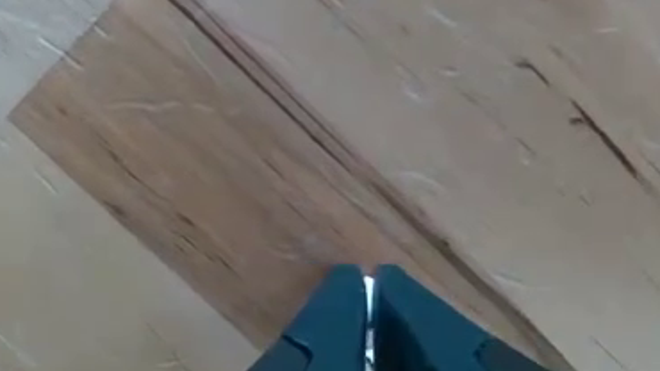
Work out how far the point at (311,316) is from the camera's viewpoint. Use a full sentence. Answer: From where the picture was taken, the point at (311,316) is about 8.1 cm away.
Would you say the point at (446,136) lies more than 13 cm from where the camera is? Answer: no
depth of the point at (43,329)
Use a full sentence. Answer: The z-distance from the camera to the point at (43,329) is 10.4 cm.
Are the camera and the point at (54,107) separated by more than 20 cm? Answer: no
